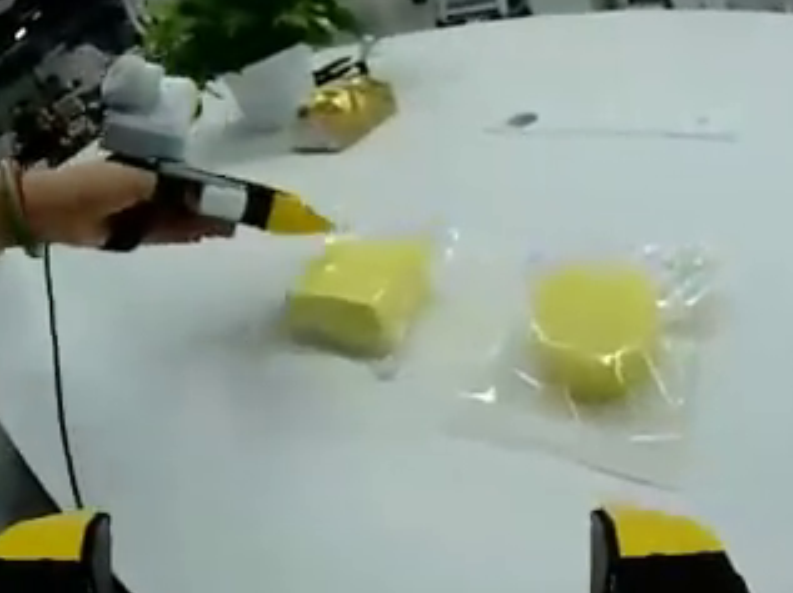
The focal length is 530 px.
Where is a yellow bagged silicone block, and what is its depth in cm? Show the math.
Position in the image: (358, 296)
Edges: (293, 290), (425, 300)
Apparent span = √((425 − 293)² + (300 − 290)²) = 132 px
Physical span ≈ 9.5 cm
Distance = focal length × physical span ÷ apparent span = 530 × 9.5 ÷ 132 = 38.1 cm
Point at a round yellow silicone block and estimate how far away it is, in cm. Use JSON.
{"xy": [599, 321], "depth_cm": 26.1}
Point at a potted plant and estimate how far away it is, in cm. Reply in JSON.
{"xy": [241, 26], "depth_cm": 71.8}
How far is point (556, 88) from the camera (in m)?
0.631
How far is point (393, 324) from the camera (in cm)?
35.5
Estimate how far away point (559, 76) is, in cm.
66.3
